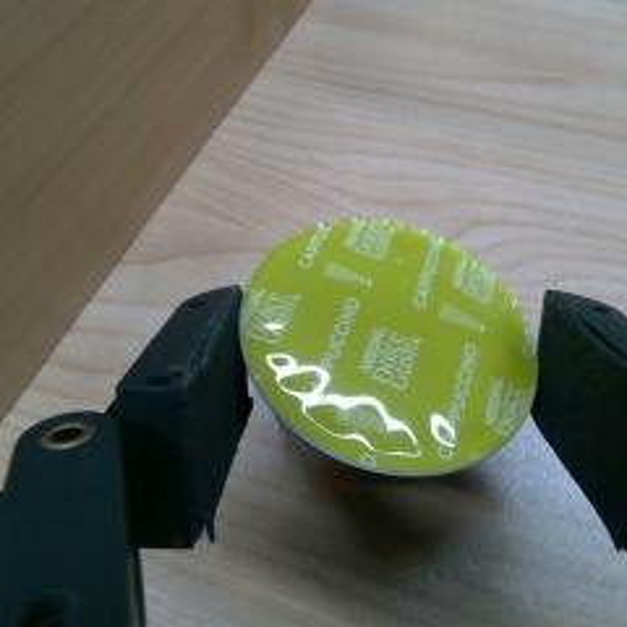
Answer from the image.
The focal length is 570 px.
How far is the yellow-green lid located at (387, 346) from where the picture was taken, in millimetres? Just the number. 82
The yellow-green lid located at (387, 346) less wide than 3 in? yes
